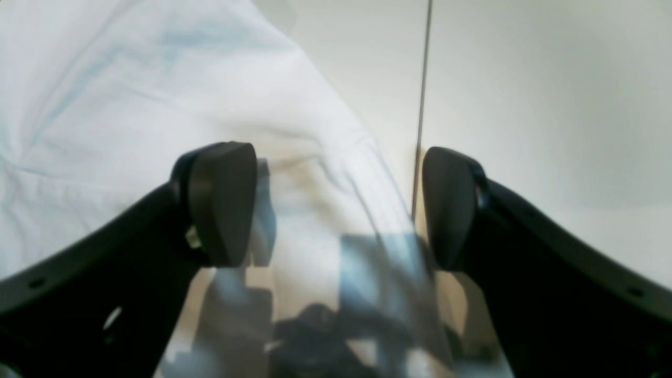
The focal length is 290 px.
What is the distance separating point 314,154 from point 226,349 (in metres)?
0.094

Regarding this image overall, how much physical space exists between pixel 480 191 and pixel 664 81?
0.110 metres

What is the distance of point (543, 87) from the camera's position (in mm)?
117

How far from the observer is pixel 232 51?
140mm

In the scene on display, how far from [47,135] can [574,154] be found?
0.223 meters

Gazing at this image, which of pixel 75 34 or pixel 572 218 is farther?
pixel 75 34

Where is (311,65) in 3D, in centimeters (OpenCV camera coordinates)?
(-1.2, -5.7, 13.4)

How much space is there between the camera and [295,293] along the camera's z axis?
0.403ft

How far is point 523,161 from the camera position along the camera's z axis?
11.5cm

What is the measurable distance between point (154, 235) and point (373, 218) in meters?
0.078

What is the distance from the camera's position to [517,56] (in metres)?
0.120

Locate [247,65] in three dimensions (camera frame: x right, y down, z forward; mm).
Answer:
(-43, -60, 139)

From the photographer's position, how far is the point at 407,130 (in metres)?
0.124

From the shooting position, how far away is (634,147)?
10.9 cm

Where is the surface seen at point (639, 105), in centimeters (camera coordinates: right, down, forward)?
(11.8, -3.3, 11.0)

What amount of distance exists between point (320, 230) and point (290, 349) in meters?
0.052

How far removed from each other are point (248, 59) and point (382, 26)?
0.214 feet

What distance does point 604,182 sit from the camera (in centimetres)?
11.0

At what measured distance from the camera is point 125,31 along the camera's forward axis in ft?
0.463
